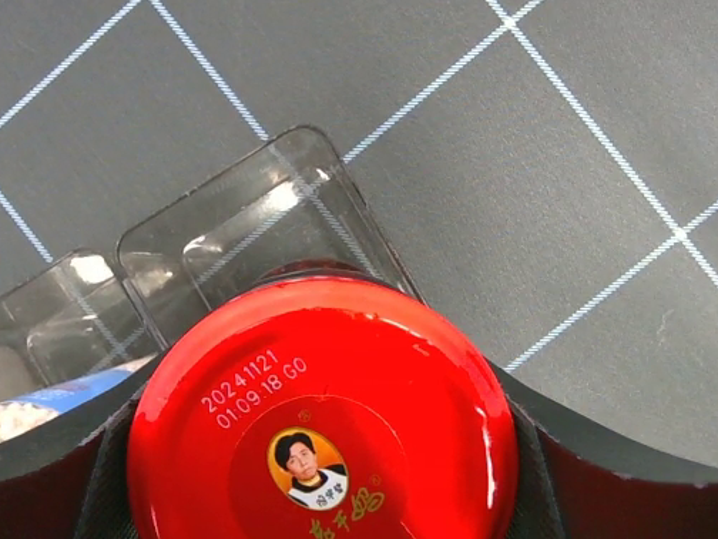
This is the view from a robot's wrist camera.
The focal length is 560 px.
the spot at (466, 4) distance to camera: 22.8cm
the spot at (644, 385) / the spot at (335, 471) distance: 18.4cm
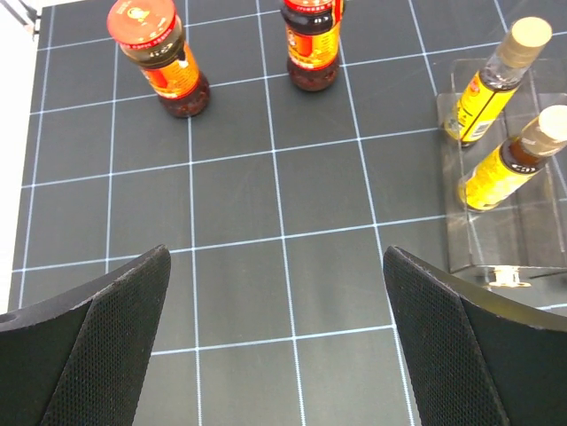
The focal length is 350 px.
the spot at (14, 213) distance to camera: 43.1cm
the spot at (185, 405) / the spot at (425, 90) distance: 45.2cm
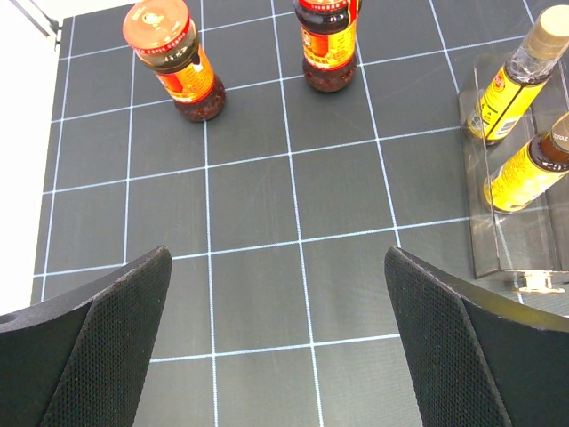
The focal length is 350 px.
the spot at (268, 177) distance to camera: 41.2cm
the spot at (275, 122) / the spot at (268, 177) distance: 7.4cm
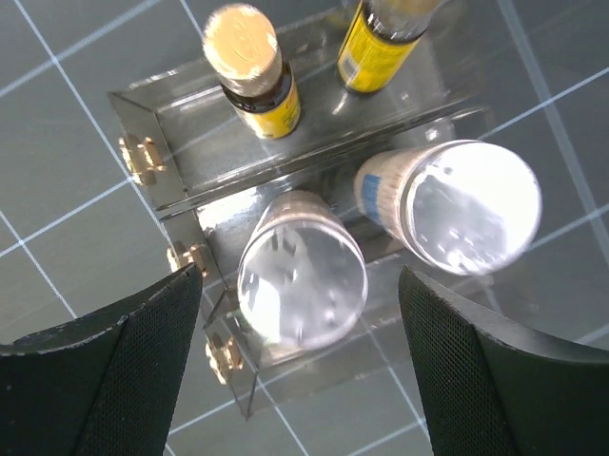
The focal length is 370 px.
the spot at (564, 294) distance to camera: 32.5cm
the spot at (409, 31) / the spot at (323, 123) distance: 12.2cm
